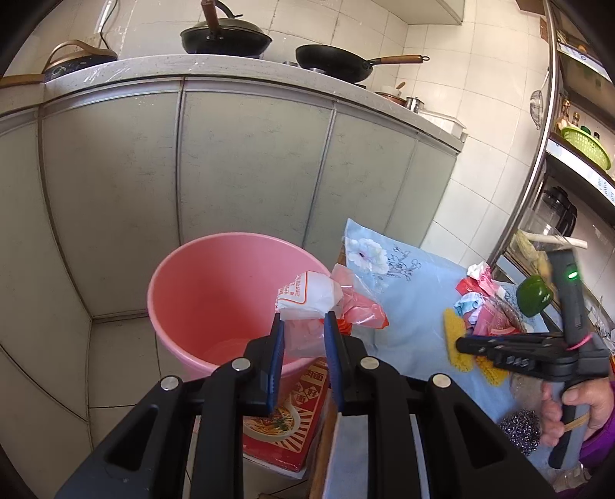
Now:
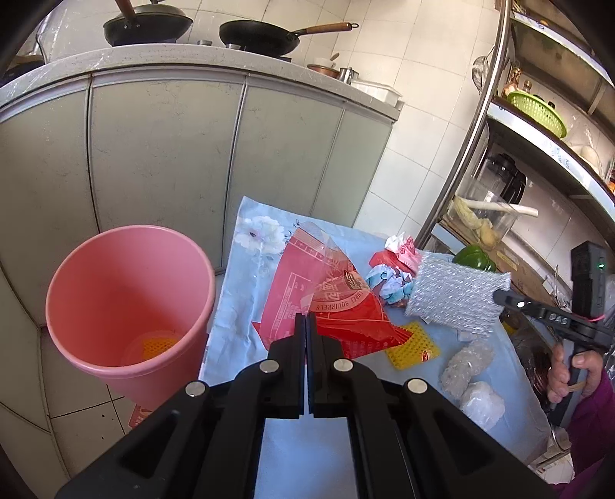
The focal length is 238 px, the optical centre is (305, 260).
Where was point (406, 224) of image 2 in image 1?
[467, 255]
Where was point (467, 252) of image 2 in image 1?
[530, 282]
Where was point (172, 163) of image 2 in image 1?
[261, 178]
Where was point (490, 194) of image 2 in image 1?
[548, 227]
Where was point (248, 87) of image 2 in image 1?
[337, 113]
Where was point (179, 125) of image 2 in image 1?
[272, 142]
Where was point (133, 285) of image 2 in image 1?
[231, 291]
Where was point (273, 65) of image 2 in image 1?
[358, 94]
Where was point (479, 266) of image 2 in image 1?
[540, 294]
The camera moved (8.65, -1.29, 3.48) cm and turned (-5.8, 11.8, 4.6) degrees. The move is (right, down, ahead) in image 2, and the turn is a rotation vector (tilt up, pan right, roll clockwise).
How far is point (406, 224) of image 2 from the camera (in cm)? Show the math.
Match in image 1: (467, 255)
Lens distortion: too large to triangulate
Estimated depth ≈ 108.5 cm
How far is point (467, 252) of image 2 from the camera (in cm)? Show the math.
Match in image 1: (530, 282)
Lens distortion: too large to triangulate
Estimated depth ≈ 39.7 cm
